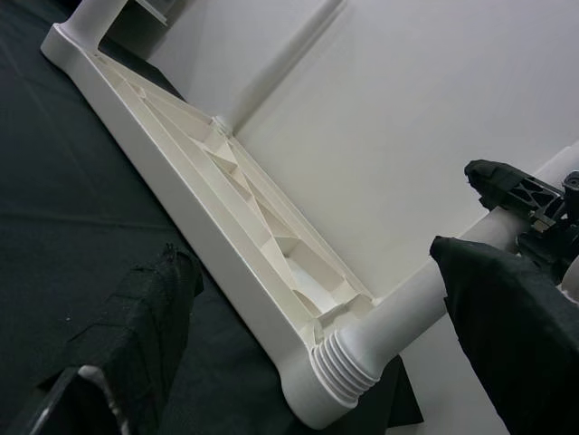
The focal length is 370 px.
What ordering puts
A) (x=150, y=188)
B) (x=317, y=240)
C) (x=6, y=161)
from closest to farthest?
(x=6, y=161)
(x=150, y=188)
(x=317, y=240)

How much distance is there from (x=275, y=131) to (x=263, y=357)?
20.26 inches

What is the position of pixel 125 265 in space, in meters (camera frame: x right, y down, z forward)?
(-0.114, 0.032, 0.246)

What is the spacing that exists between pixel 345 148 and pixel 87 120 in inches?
17.36

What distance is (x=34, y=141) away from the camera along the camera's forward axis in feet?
0.89

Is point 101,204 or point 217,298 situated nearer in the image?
point 101,204

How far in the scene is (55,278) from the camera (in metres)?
0.19

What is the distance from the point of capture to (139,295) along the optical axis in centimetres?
7.1

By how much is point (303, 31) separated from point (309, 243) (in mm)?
411

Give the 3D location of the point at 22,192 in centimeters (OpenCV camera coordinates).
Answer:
(-16.6, -1.6, 22.1)

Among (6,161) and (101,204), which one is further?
(101,204)

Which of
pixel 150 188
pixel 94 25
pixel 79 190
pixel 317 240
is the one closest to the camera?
pixel 79 190

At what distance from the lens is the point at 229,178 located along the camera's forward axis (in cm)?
50.3

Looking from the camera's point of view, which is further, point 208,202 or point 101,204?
point 208,202

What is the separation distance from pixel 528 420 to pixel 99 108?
447 mm

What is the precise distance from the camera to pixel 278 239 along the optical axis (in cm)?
48.3

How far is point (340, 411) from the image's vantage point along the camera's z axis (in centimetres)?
26.5

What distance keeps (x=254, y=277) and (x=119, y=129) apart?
0.724 feet

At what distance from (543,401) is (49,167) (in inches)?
11.96

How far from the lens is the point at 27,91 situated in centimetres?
31.9

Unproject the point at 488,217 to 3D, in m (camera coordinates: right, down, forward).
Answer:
(0.144, -0.001, 0.268)

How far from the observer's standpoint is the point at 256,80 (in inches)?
28.06

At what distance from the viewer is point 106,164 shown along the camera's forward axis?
329mm
